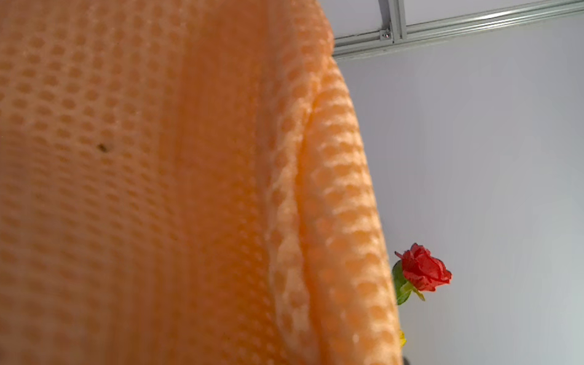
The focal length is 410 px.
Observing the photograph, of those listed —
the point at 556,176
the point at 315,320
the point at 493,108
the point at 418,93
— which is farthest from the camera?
the point at 418,93

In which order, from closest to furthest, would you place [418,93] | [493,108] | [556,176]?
[556,176] → [493,108] → [418,93]

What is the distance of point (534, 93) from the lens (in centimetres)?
77.3

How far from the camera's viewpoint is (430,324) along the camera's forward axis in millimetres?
738

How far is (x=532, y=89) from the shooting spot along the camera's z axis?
776mm

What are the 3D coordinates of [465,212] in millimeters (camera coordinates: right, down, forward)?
(338, 54, 764)

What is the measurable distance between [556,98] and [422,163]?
0.987 feet

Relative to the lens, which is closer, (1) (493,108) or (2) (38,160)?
(2) (38,160)

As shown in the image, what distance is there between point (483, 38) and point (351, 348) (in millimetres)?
927

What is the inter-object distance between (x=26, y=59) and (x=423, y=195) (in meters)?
0.780

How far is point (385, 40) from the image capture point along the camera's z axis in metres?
0.879

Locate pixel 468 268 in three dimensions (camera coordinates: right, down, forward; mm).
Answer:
(331, 148, 740)

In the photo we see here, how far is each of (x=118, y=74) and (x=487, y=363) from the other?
778mm

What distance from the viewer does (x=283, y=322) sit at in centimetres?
7.4

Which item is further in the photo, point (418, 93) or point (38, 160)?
point (418, 93)

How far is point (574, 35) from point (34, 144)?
3.246 ft

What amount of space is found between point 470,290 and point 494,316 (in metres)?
0.057

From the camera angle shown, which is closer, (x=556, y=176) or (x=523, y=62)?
(x=556, y=176)

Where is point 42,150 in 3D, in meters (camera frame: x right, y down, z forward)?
(-0.043, -0.006, 0.082)

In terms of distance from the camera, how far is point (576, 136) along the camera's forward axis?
0.731 metres

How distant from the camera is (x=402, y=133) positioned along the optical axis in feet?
2.755

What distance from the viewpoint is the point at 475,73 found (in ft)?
2.694

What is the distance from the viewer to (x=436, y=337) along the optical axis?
28.74 inches
